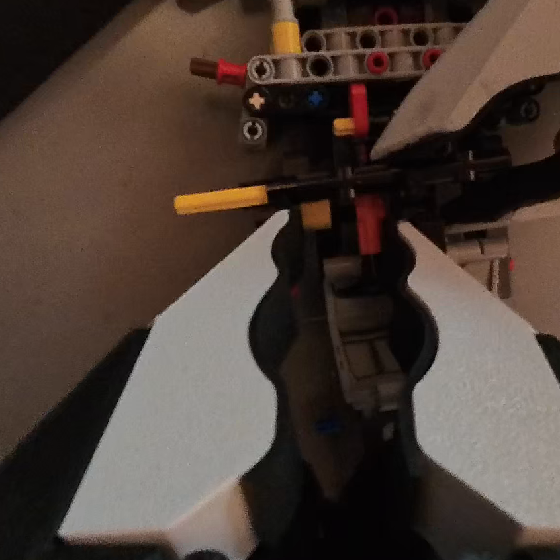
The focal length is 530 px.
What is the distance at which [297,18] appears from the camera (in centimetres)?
15.4

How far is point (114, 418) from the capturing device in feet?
0.270

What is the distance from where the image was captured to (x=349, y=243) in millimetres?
154

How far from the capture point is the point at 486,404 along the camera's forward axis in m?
0.076

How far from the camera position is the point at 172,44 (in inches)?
6.67
